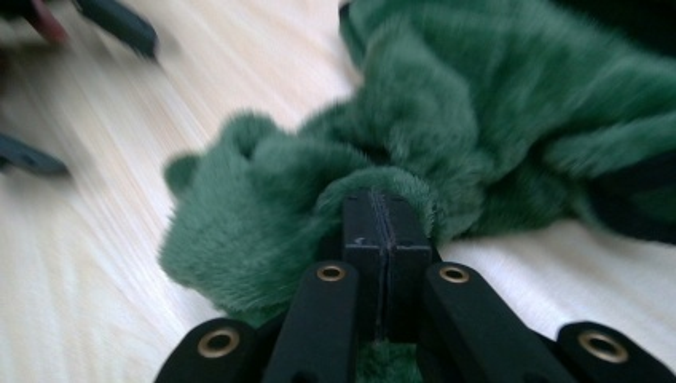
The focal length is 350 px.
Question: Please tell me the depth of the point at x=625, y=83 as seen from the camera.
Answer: Approximately 9.4 centimetres.

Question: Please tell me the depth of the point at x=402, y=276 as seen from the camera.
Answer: Approximately 7.4 centimetres.

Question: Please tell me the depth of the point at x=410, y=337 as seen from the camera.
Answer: Approximately 7.8 centimetres.

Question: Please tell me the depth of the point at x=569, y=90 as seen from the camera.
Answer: Approximately 9.9 centimetres.

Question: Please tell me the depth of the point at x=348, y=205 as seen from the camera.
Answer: Approximately 9.0 centimetres.

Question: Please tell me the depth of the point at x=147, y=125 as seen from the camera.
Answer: Approximately 18.3 centimetres.

